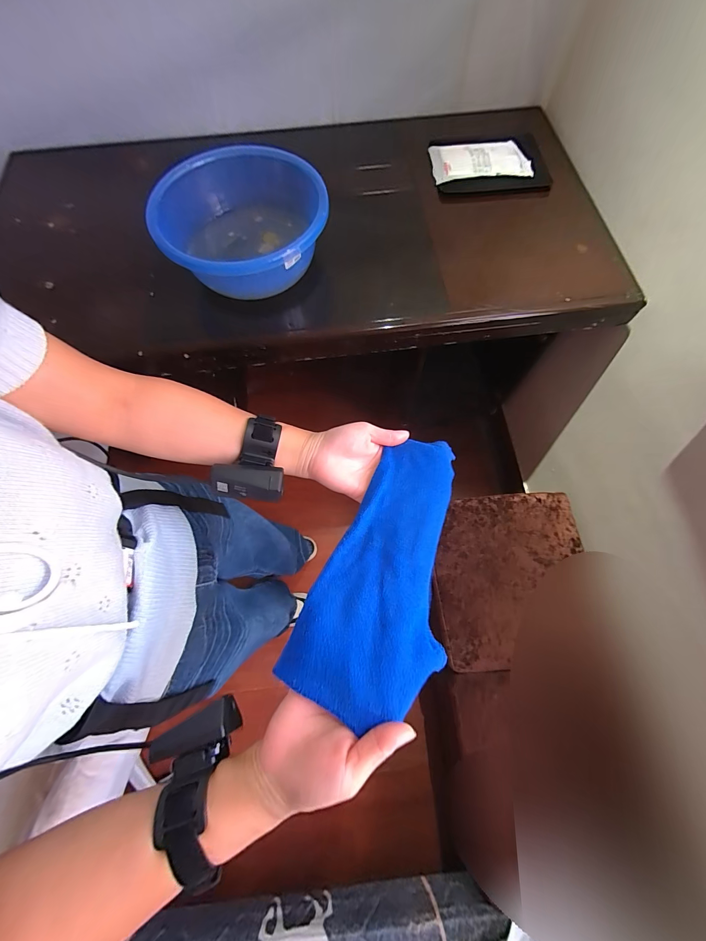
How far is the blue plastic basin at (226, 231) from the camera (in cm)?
63.5
